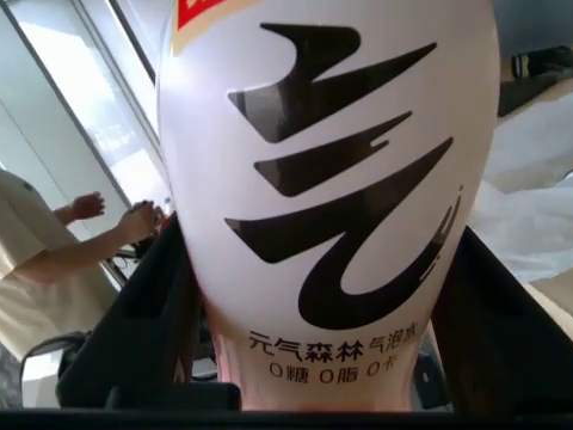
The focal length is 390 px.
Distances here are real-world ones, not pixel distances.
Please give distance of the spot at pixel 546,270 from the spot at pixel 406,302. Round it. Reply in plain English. A straight line from the spot at pixel 546,270 to the spot at pixel 406,302 would be 35 centimeters long.
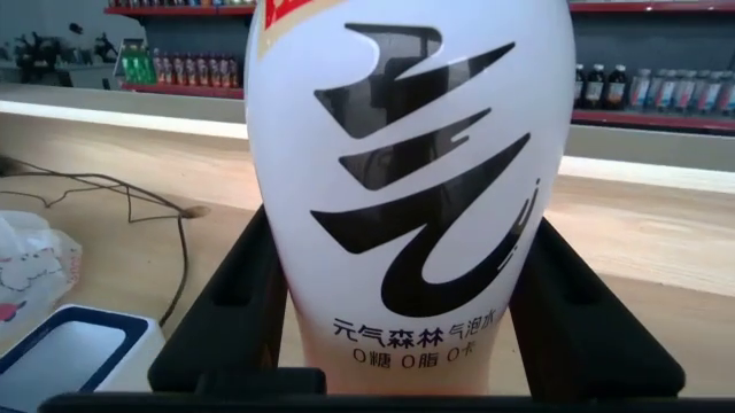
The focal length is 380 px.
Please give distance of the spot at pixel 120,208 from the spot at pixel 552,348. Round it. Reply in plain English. A straight line from the spot at pixel 120,208 to the spot at pixel 552,348 would be 74 centimeters long.
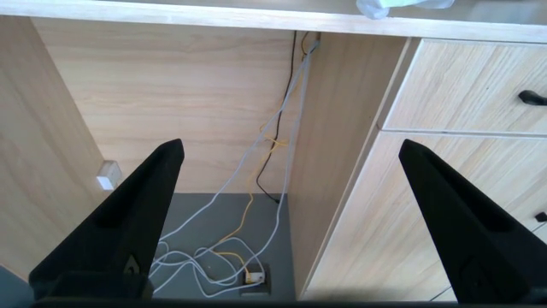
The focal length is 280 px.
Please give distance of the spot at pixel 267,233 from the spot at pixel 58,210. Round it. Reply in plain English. A straight line from the spot at pixel 267,233 to the spot at pixel 58,210 would be 74 centimeters long.
